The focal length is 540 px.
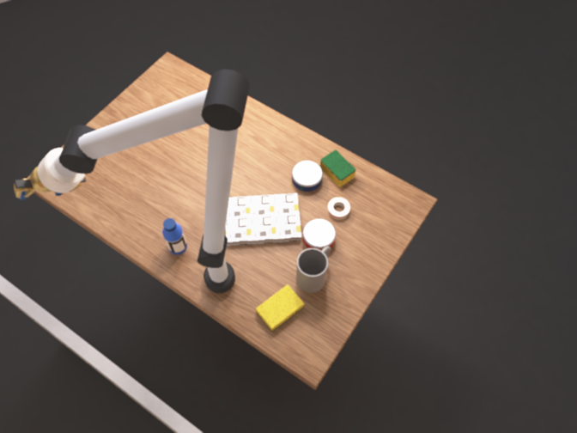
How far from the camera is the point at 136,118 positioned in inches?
32.72

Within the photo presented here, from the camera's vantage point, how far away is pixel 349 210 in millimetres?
1429

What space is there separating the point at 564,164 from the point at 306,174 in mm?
1705

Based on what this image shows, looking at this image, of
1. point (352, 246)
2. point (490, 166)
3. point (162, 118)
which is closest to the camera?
point (162, 118)

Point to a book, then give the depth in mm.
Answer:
[263,219], 1411 mm

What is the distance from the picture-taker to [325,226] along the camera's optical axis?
1.39m

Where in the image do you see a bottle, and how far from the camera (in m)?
(174, 236), 1.304 m

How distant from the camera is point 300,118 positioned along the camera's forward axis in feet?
8.87

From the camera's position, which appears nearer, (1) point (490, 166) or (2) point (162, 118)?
(2) point (162, 118)

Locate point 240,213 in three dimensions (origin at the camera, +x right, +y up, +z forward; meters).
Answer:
(-0.126, 0.008, 1.419)

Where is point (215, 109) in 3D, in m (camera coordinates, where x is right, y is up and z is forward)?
(-0.098, 0.145, 0.728)

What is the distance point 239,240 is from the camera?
1380 millimetres

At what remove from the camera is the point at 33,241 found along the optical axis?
2353mm

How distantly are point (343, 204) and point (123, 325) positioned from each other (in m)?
1.19

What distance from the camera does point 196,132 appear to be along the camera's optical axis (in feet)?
5.17

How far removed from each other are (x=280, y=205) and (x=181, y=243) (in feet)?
0.91

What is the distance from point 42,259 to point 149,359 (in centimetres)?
66.7

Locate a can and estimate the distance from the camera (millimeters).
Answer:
(318, 234), 1375 millimeters

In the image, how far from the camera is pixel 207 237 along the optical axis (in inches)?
43.51
